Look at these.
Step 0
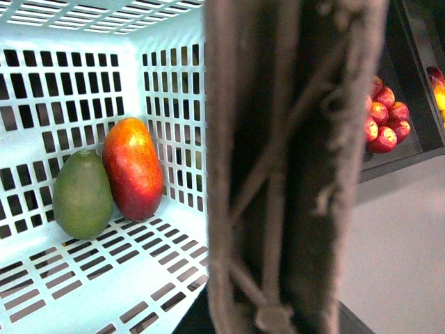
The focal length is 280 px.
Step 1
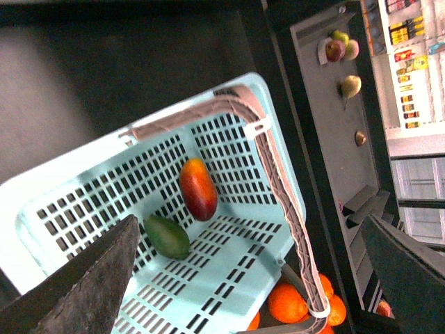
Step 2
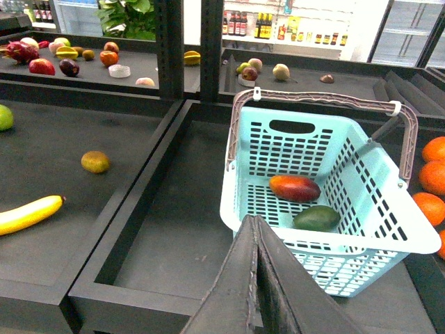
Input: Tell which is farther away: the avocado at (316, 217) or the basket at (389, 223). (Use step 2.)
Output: the avocado
